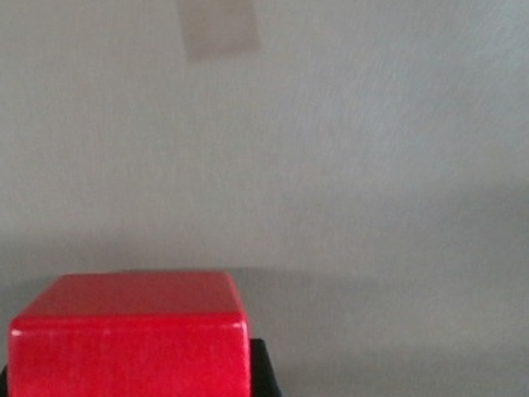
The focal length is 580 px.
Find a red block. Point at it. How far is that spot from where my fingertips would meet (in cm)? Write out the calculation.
Where the fingertips would meet: pixel (143, 370), depth ~ 16.4 cm
Red block: pixel (130, 369), depth ~ 11.4 cm
Forward = object depth - fingertip depth = 11.4 - 16.4 = -5.0 cm
Right of the fingertips ~ 0.1 cm
Down from the fingertips ~ -1.9 cm
Total distance = sqrt(forward**2 + right**2 + down**2) = sqrt((-5.0)**2 + 0.1**2 + (-1.9)**2) = 5.3 cm
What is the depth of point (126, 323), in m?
0.11
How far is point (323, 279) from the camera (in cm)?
18.0
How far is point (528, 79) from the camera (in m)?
0.18
